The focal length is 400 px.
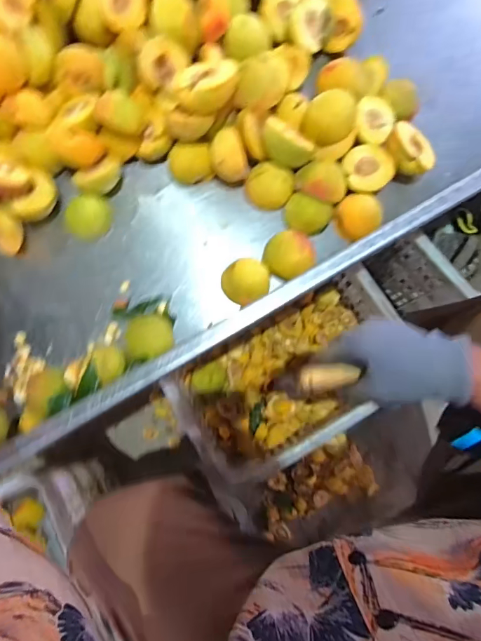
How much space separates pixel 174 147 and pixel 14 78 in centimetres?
20.0

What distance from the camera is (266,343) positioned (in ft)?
2.284

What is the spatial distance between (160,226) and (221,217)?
0.267 feet

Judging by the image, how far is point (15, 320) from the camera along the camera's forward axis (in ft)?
1.646

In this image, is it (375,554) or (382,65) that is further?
(382,65)

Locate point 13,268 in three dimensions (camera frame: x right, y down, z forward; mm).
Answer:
(-287, -65, 502)

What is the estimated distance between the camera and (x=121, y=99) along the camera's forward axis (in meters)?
0.468

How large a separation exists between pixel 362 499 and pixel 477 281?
19.19 inches

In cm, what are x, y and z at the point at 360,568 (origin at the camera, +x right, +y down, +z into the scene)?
(8.9, 18.4, 29.5)

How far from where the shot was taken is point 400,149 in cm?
47.9

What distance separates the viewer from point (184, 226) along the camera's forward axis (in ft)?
1.692

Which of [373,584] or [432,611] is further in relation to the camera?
[373,584]

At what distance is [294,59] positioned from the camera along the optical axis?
0.508 meters

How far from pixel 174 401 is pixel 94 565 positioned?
0.757 ft

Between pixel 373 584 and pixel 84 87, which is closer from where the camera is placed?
pixel 373 584

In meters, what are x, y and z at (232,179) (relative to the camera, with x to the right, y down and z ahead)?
(-0.010, -0.175, 0.494)

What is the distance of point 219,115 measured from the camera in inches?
18.80

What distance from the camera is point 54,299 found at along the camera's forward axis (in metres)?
0.498

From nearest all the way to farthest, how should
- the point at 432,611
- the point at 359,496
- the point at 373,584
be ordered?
the point at 432,611 → the point at 373,584 → the point at 359,496

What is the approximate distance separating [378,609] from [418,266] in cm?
57.3

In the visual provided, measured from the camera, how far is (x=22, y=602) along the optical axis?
0.254 meters

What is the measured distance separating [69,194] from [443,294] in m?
0.606

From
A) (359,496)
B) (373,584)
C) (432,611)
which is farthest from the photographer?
(359,496)
